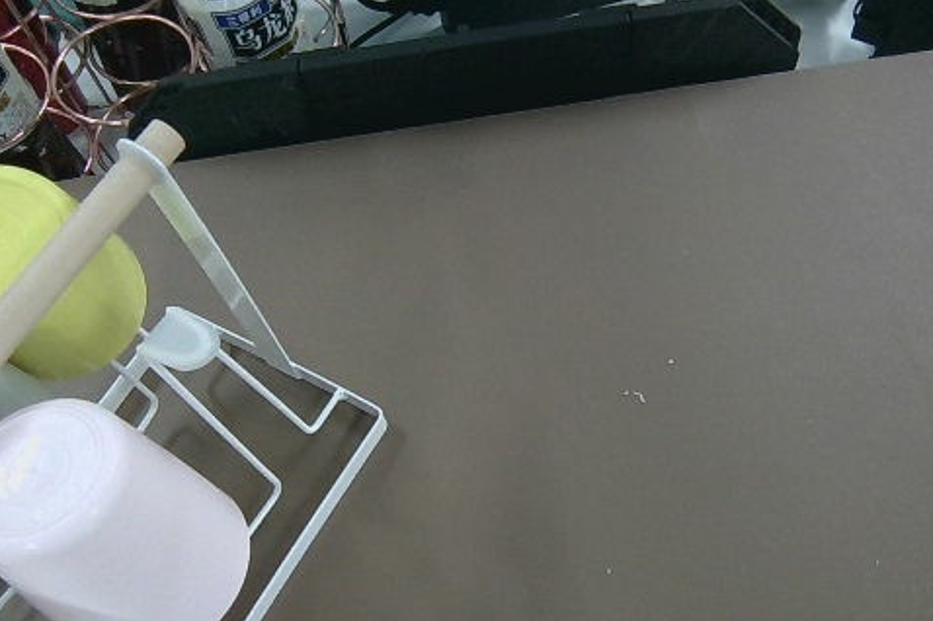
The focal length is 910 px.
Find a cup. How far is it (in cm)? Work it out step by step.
Pixel: (118, 541)
Edges: (36, 609), (163, 450)
Size in the image = √((163 - 36)² + (609 - 450)²) = 203 px
Real size ≈ 6.3 cm
Depth = focal length · real size / size in the image = 910 · 6.3 / 203 = 28.2 cm
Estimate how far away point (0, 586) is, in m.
0.426
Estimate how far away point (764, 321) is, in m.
0.474
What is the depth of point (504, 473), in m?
0.444
